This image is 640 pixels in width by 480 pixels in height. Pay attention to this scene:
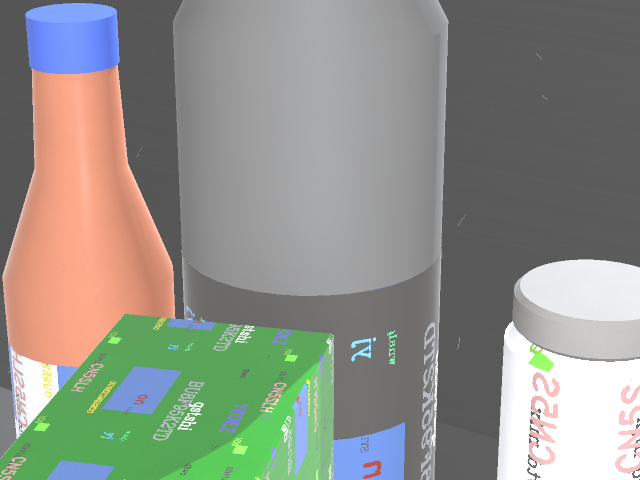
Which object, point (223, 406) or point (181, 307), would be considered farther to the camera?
point (181, 307)

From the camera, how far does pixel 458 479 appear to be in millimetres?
641

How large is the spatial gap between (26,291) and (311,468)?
0.462 feet

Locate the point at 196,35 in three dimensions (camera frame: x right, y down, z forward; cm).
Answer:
(-3.7, -6.2, 43.4)

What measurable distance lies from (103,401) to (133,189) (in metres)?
0.135

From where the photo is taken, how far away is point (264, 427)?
1.181 feet

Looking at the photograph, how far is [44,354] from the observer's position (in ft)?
1.612

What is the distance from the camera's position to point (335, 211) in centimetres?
43.7

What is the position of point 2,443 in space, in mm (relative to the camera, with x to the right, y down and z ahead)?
(-149, 96, 672)

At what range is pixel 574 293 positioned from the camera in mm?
497

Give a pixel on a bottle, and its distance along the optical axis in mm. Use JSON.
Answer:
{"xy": [77, 212], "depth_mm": 481}

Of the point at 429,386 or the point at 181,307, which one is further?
the point at 181,307

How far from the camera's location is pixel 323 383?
0.403 metres

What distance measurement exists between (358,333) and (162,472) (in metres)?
0.127

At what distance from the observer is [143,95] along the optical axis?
1.036 meters

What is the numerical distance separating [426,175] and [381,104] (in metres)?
0.034

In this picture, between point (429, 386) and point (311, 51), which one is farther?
point (429, 386)

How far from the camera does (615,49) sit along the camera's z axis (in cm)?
82.9
